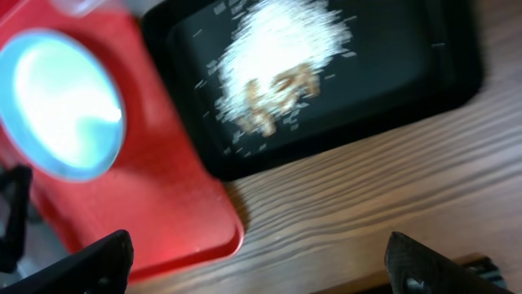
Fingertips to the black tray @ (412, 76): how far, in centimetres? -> The fingertips are 24.1 centimetres from the black tray @ (412, 76).
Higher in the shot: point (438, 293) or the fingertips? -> In the shot, the fingertips appear higher than point (438, 293).
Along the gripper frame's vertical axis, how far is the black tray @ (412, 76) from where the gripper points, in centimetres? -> For the arm to point straight at the black tray @ (412, 76), its up/down shift in the gripper's own frame is 2.7 centimetres up.
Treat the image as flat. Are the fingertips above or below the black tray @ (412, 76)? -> The fingertips appear below the black tray @ (412, 76) in the image.
